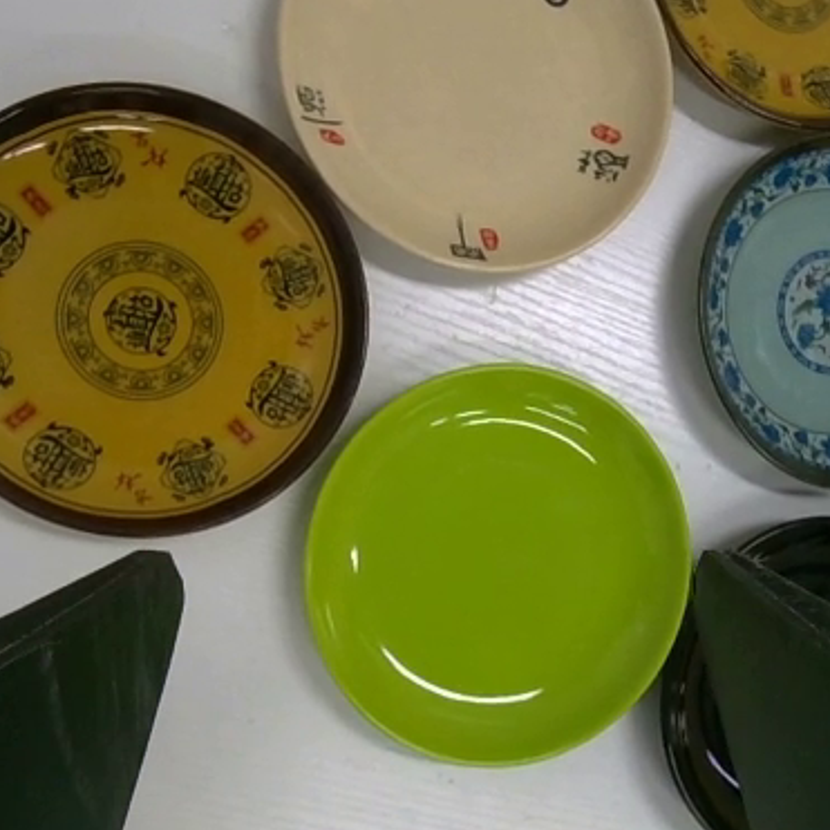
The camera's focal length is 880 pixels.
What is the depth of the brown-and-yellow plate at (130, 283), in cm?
29.7
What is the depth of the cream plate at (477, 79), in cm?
33.6
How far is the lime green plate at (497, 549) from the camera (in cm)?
33.4
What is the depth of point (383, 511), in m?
0.327
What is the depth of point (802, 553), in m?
0.365
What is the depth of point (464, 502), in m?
0.336
